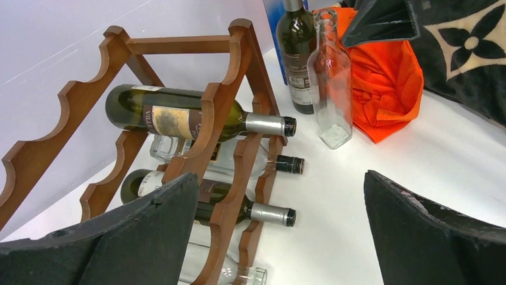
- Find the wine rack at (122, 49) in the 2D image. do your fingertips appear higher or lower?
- lower
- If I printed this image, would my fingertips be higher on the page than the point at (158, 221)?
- yes
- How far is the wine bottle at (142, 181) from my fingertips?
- 39.2 cm
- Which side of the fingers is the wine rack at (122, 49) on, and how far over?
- 23.8 cm to the left
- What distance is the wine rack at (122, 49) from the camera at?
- 42.5 cm
